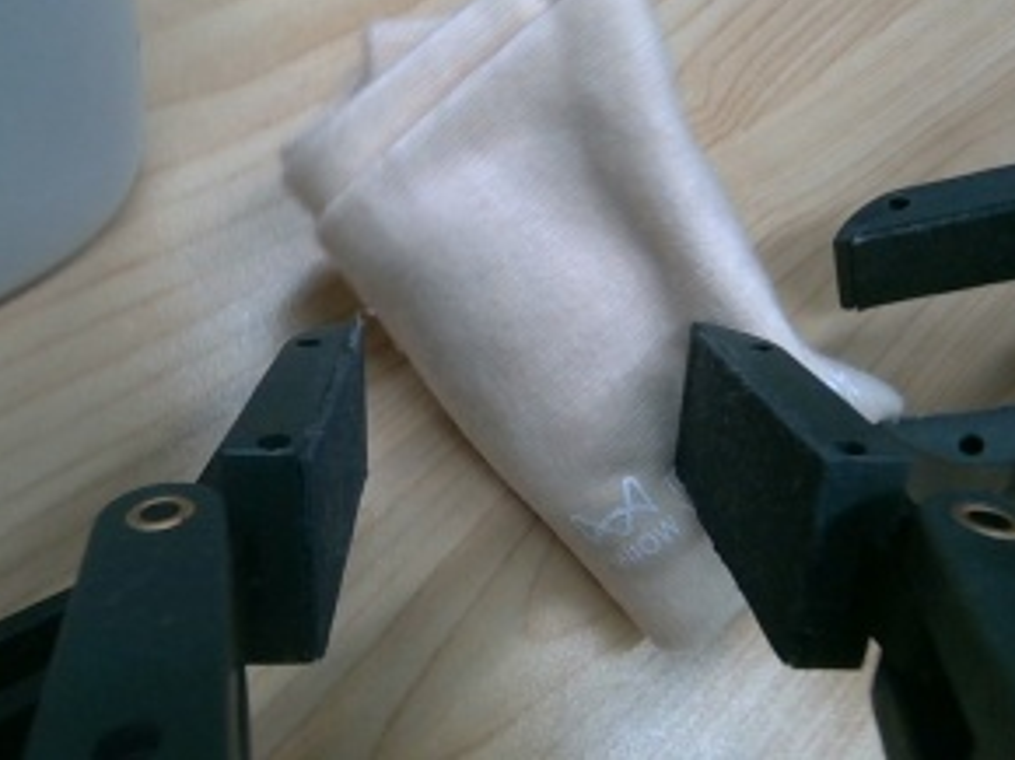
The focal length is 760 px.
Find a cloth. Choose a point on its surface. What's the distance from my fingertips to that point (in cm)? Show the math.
Where the fingertips would meet: pixel (516, 391), depth ≈ 11.4 cm
Cloth: pixel (530, 232), depth ≈ 10.7 cm
Forward = object depth - fingertip depth = 10.7 - 11.4 = -0.7 cm
Right of the fingertips ≈ 0.1 cm
Down from the fingertips ≈ -2.3 cm
Distance = √(forward² + right² + down²) = √((-0.7)² + 0.1² + (-2.3)²) = 2.4 cm
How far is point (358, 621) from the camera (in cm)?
11.0
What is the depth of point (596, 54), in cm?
9.3
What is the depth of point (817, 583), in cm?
6.9
